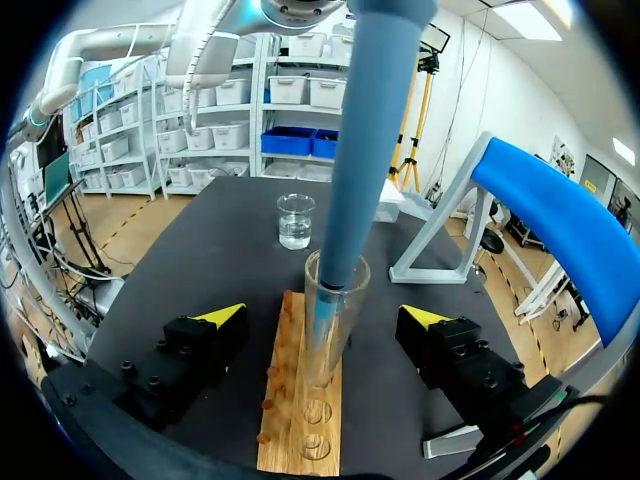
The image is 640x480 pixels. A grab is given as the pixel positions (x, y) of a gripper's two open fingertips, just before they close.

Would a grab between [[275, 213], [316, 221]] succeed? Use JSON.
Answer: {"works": true}

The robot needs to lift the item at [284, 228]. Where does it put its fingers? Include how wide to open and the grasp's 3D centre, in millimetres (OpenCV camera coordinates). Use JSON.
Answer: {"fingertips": [[271, 216], [319, 217]], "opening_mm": 85, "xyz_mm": [-51, -29, 371]}

